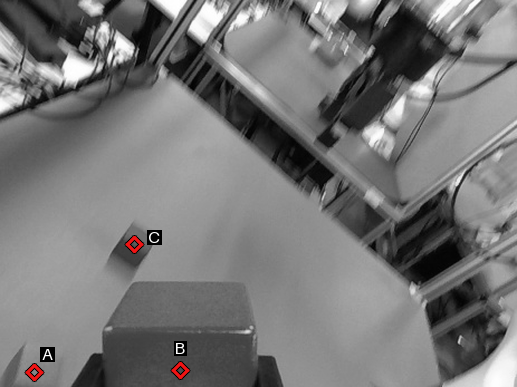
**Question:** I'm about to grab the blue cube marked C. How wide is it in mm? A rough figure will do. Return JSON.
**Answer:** {"result_mm": 51}

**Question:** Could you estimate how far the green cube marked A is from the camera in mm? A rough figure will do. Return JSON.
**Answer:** {"result_mm": 496}

